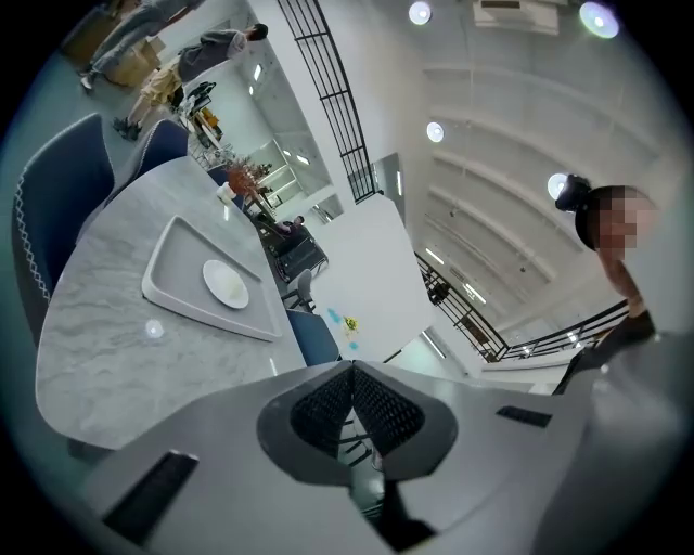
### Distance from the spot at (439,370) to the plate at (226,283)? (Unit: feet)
15.4 feet

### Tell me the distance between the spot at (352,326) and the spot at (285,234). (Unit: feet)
7.6 feet

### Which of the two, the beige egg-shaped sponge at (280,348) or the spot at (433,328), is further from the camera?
I can't tell, because I don't see any beige egg-shaped sponge.

